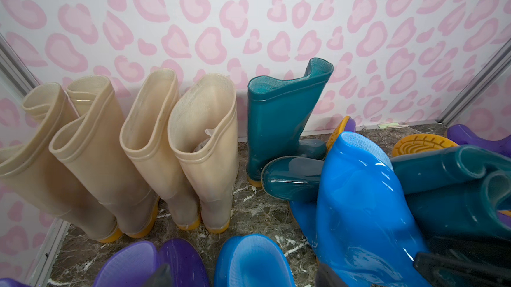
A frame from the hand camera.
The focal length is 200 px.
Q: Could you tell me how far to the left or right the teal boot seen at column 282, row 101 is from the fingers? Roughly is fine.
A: right by 6 cm
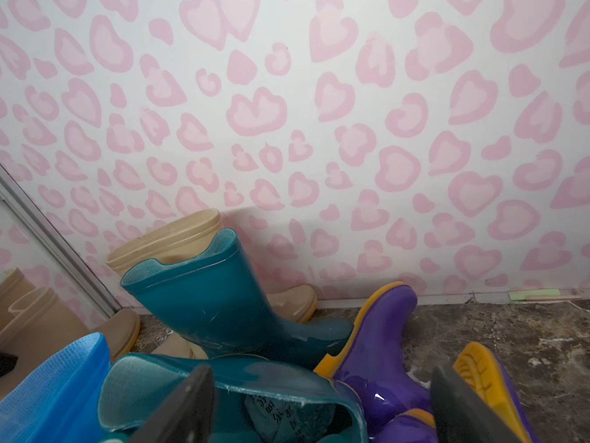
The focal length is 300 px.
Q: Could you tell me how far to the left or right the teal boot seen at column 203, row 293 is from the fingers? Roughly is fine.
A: left by 15 cm
